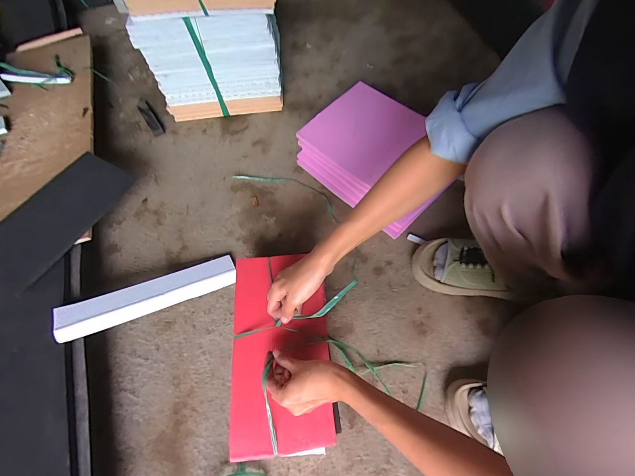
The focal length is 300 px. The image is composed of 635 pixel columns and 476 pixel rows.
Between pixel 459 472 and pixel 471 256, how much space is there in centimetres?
35.3

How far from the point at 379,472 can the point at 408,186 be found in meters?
0.411

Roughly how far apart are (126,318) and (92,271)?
165 mm

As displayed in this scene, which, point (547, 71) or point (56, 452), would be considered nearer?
point (547, 71)

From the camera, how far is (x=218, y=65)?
27.49 inches

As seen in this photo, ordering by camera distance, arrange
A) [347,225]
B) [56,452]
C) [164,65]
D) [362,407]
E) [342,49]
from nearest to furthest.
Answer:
1. [362,407]
2. [347,225]
3. [56,452]
4. [164,65]
5. [342,49]

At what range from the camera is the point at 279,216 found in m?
0.654

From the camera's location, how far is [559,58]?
8.43 inches

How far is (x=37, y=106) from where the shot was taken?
74.4 centimetres

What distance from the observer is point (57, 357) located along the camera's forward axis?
1.623 ft

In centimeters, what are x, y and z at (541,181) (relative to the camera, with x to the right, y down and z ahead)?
(17.0, -4.3, 23.0)

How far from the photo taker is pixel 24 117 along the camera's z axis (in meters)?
0.726

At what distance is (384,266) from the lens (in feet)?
1.953

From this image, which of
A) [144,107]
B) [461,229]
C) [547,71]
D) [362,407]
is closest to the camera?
[547,71]

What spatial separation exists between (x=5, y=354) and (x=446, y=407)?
27.60 inches

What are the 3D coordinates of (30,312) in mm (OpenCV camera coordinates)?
(-487, 127, 517)

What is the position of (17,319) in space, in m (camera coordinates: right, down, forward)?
(-0.504, 0.136, 0.511)

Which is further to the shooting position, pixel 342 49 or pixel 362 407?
pixel 342 49

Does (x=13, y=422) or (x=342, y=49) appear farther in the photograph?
(x=342, y=49)

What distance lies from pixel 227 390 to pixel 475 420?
1.258 ft

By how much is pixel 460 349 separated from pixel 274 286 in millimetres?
343

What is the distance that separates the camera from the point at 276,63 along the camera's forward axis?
0.701m

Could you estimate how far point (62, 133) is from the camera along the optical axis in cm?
70.4
